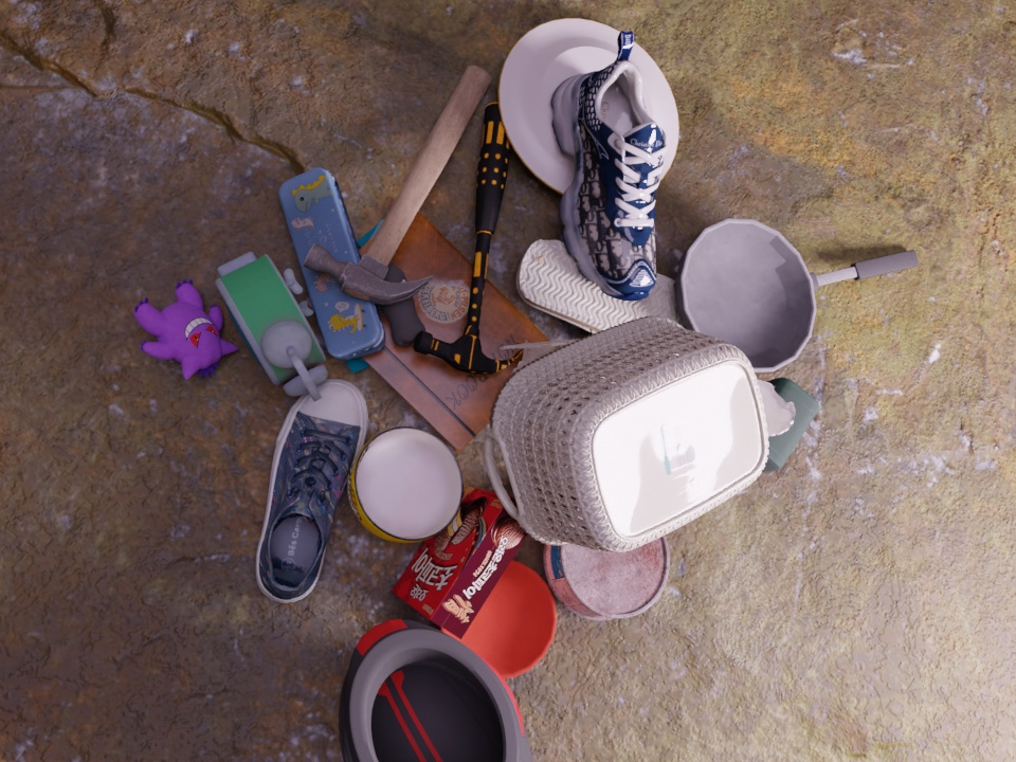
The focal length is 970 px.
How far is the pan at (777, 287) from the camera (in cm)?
113.6
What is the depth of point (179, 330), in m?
0.96
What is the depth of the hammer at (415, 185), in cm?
105.6
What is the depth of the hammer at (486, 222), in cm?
107.0
